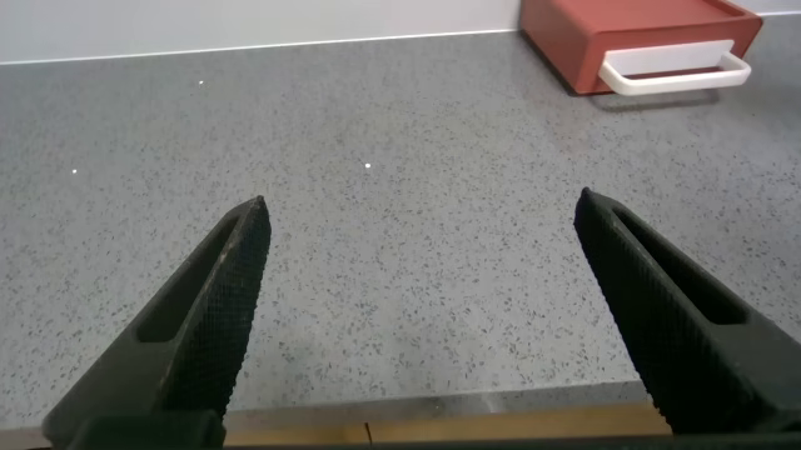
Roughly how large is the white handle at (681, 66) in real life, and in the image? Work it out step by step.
Real span: about 15.8 cm
Edge pixels: (598, 75), (744, 61)
Span in pixels = sqrt((744 - 598)^2 + (75 - 61)^2) = 147 px
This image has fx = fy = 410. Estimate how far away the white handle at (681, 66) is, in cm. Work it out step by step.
Distance from the camera = focal length * real span / span in pixels = 410 * 15.8 / 147 = 44.1 cm
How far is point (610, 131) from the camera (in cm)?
44.1
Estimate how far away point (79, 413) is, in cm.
6.1
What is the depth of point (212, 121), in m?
0.48
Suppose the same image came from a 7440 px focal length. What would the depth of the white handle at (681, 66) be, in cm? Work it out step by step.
Distance from the camera = focal length * real span / span in pixels = 7440 * 15.8 / 147 = 799.7 cm
